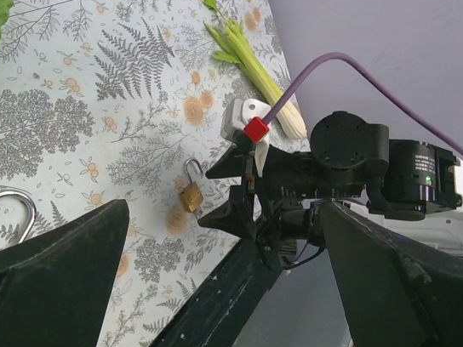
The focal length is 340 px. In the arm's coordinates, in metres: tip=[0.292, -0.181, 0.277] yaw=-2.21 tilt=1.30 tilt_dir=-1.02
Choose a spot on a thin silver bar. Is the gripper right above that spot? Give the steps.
Thin silver bar: pixel (20, 195)
Where the gripper would land: (1, 225)
Gap right in the image ≈ 0.009 m
Gap up in the image ≈ 0.028 m
Image right, in the arm's axes = (cos(yaw), sin(yaw)) = (cos(-2.21), sin(-2.21)) = (-0.597, -0.803)
Image up, in the arm's axes = (-sin(yaw), cos(yaw)) = (0.803, -0.597)
Move = gap right × image right + gap up × image up = 0.009 × (-0.597, -0.803) + 0.028 × (0.803, -0.597) = (0.017, -0.024) m
New position = tip + move = (0.292, -0.181) + (0.017, -0.024) = (0.309, -0.205) m
Length of the move = √(0.017² + (-0.024)²) = 0.029 m
Lined up (within 0.02 m)? 0.029 ≥ 0.02, so no
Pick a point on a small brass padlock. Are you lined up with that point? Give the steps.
Small brass padlock: pixel (190, 195)
Where the gripper would land: (1, 225)
Gap right in the image ≈ 0.231 m
Gap up in the image ≈ 0.056 m
Image right, in the arm's axes = (cos(yaw), sin(yaw)) = (cos(-2.21), sin(-2.21)) = (-0.597, -0.803)
Image up, in the arm's axes = (-sin(yaw), cos(yaw)) = (0.803, -0.597)
Move = gap right × image right + gap up × image up = 0.231 × (-0.597, -0.803) + 0.056 × (0.803, -0.597) = (-0.093, -0.219) m
New position = tip + move = (0.292, -0.181) + (-0.093, -0.219) = (0.199, -0.400) m
Length of the move = √((-0.093)² + (-0.219)²) = 0.238 m
Lined up (within 0.02 m)? 0.238 ≥ 0.02, so no
